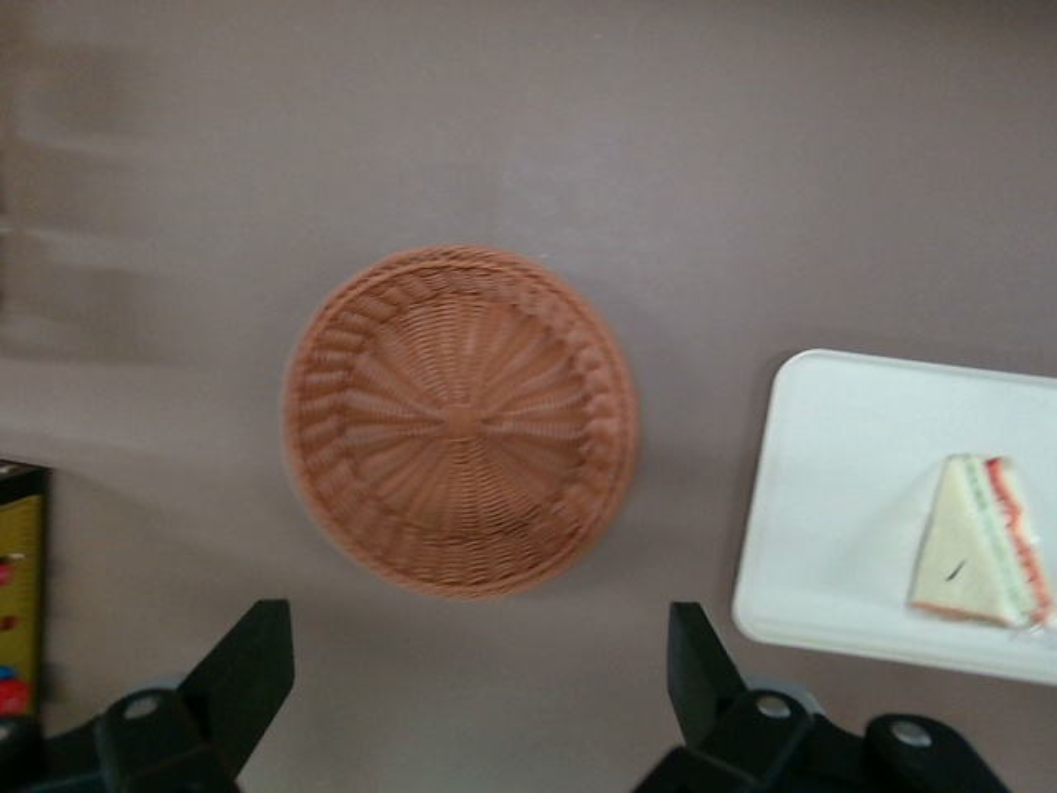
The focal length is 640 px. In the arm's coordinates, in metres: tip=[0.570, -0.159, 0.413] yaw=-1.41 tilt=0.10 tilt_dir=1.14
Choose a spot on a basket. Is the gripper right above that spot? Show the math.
Basket: at (459, 422)
Where the gripper would land: (553, 414)
Gap right in the image ≈ -0.082 m
Gap up in the image ≈ -0.007 m
Image right, in the arm's axes = (cos(yaw), sin(yaw)) = (cos(-1.41), sin(-1.41)) = (0.160, -0.987)
Image up, in the arm's axes = (-sin(yaw), cos(yaw)) = (0.987, 0.160)
Move = gap right · image right + gap up · image up = -0.082 · (0.160, -0.987) + (-0.007) · (0.987, 0.160) = (-0.020, 0.080) m
Goal = tip + move = (0.570, -0.159) + (-0.020, 0.080) = (0.550, -0.079) m
Length of the move = √((-0.020)² + 0.080²) = 0.082 m
Lined up (within 0.02 m)? 0.082 ≥ 0.02, so no
